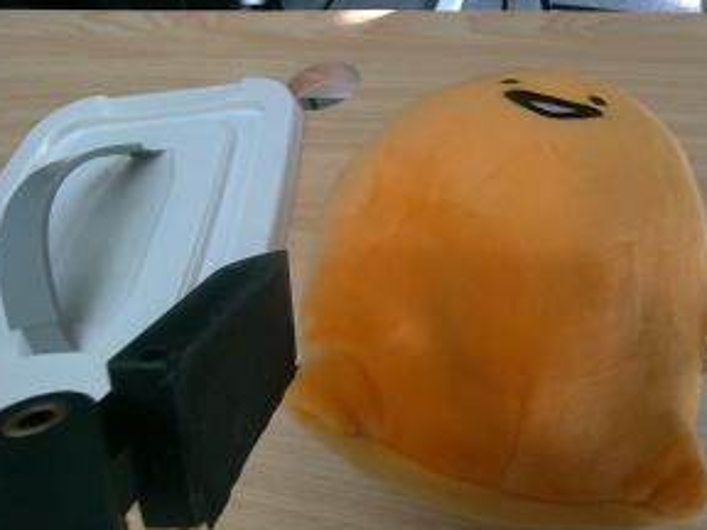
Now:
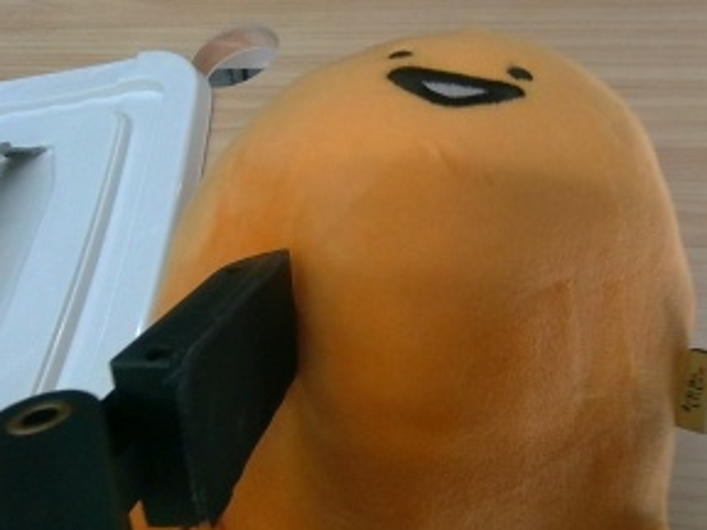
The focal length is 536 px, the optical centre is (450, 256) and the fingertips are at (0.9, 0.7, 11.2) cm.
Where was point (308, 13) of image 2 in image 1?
[385, 54]
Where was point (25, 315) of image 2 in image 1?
[152, 281]
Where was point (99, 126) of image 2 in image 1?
[210, 135]
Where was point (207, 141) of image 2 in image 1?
[300, 152]
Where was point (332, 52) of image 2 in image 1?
[406, 87]
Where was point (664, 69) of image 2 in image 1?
[690, 115]
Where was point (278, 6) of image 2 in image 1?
[360, 46]
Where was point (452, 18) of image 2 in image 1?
[509, 64]
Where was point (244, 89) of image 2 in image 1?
[330, 113]
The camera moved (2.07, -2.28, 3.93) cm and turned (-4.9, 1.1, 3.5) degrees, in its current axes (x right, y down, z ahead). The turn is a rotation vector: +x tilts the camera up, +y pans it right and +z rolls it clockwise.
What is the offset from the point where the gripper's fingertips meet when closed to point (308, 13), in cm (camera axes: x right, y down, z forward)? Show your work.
Same point in image 1: (385, 54)
Lens distortion: small
With the camera's turn undone = (385, 54) rotated by (4.9, -1.1, -3.5) degrees = (358, 4)
Disparity in x = 358 - 308 = 50 px
Pixels from centre = 358 - 450 = -92 px
Depth = (focal length * move right - pixels from centre * move ahead) / disparity = (536 * 2.07 - (-92) * 3.93) / 50 = (1109.52 - (-361.56)) / 50 = 1471.08 / 50 = 29.4 cm
Right of the camera ≈ -7.9 cm
Down from the camera ≈ -13.5 cm
From the fingertips = (right, down, depth) - fingertips = (-7.9, -13.5, 29.4) - (0.9, 0.7, 11.2) = (-8.8, -14.2, 18.2) cm
If I closed now, would that point be between the fingertips? no
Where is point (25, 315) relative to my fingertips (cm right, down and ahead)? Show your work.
Same point in image 1: (152, 281)
Lens distortion: small
With the camera's turn undone = (152, 281) rotated by (4.9, -1.1, -3.5) degrees = (140, 254)
Disparity in x = 140 - 25 = 115 px
Pixels from centre = 140 - 450 = -310 px
Depth = (focal length * move right - pixels from centre * move ahead) / disparity = (536 * 2.07 - (-310) * 3.93) / 115 = (1109.52 - (-1218.3)) / 115 = 2327.82 / 115 = 20.2 cm
Right of the camera ≈ -16.2 cm
Down from the camera ≈ 2.2 cm
From the fingertips = (right, down, depth) - fingertips = (-16.2, 2.2, 20.2) - (0.9, 0.7, 11.2) = (-17.1, 1.5, 9.0) cm
If I closed now, would that point be between the fingertips? no
